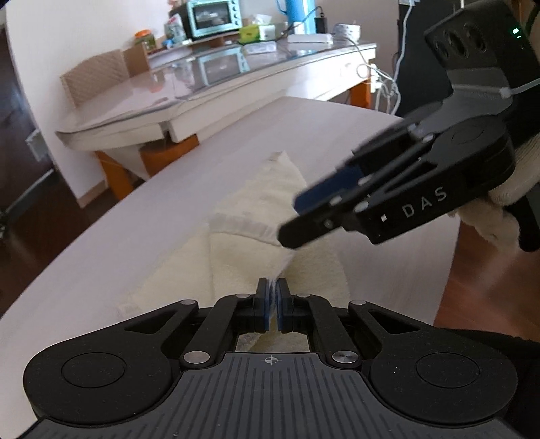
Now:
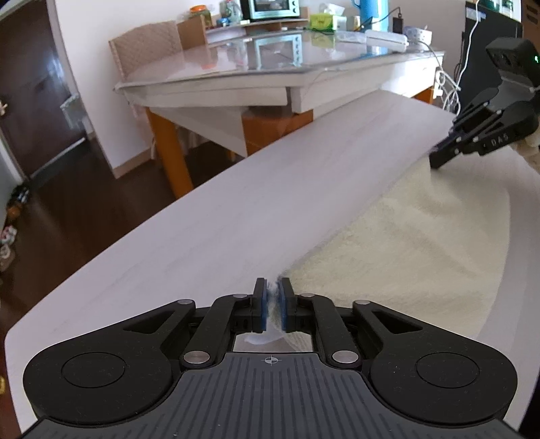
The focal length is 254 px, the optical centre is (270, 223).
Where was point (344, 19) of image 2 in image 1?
[272, 27]
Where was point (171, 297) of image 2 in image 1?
[66, 308]
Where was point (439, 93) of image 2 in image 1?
[378, 86]
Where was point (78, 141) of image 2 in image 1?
[46, 173]
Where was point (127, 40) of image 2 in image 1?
[76, 74]
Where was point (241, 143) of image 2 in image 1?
[146, 173]
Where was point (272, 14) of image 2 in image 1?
[214, 29]
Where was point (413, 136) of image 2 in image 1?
[291, 142]
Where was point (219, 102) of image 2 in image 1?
[116, 144]
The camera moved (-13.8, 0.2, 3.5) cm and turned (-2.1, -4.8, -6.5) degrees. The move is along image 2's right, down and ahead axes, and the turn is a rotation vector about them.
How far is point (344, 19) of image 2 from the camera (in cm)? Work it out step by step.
Same point in image 1: (272, 27)
Lens distortion: too large to triangulate
Depth by eye ≈ 76.3 cm
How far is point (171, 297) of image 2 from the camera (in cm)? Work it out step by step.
Same point in image 1: (66, 308)
Lens distortion: too large to triangulate
Depth by eye ≈ 18.5 cm
